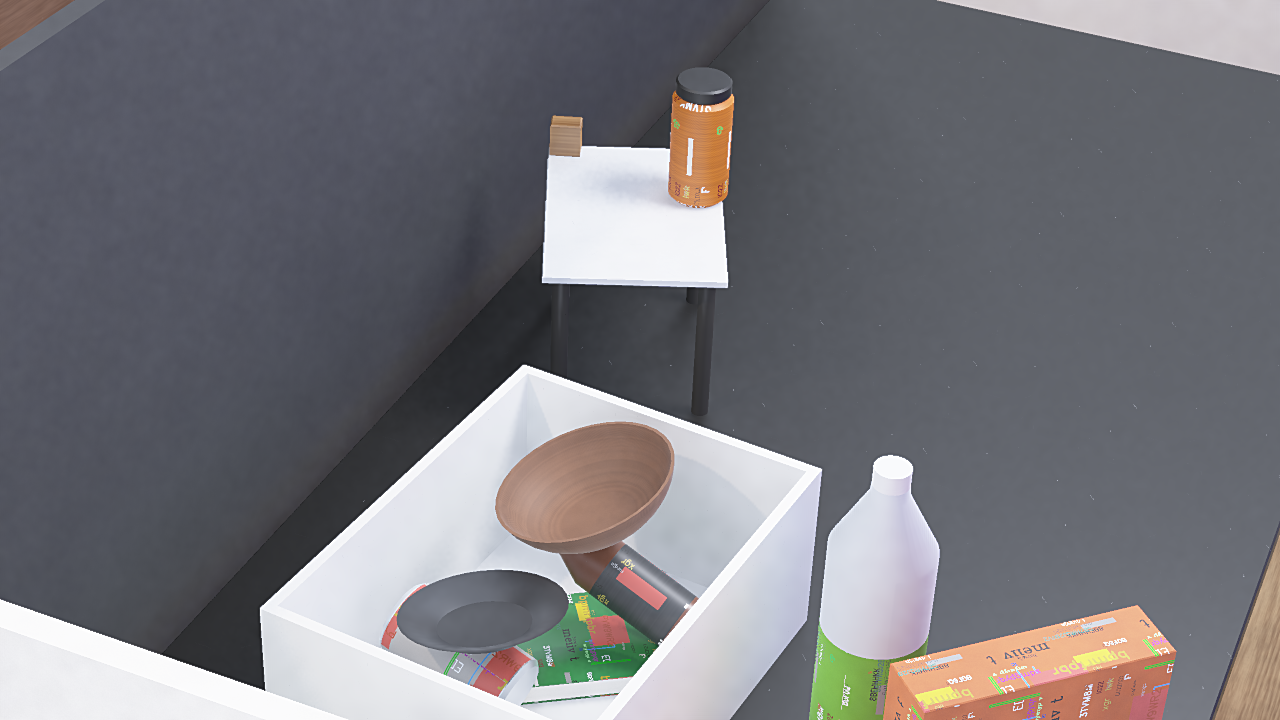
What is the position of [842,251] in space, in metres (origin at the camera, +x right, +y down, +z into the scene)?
(0.227, -0.122, 2.678)

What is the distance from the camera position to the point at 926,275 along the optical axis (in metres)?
2.64

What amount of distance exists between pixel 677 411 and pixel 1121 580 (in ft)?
1.57

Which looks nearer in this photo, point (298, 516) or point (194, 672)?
point (194, 672)

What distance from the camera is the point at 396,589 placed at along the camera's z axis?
2056 millimetres

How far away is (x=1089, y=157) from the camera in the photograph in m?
2.88

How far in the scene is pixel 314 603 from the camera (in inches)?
76.07

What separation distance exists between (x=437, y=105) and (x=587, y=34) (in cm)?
37.5

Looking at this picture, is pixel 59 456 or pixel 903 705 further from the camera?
pixel 59 456

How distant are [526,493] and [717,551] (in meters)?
0.20

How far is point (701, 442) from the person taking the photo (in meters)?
2.10

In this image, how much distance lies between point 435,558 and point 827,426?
484 mm

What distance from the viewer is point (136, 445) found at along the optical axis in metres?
2.02

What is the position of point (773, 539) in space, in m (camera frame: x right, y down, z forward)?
(0.112, 0.150, 1.995)

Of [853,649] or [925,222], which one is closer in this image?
[853,649]

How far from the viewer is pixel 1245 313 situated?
8.538 feet

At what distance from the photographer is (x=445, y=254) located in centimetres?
252.2
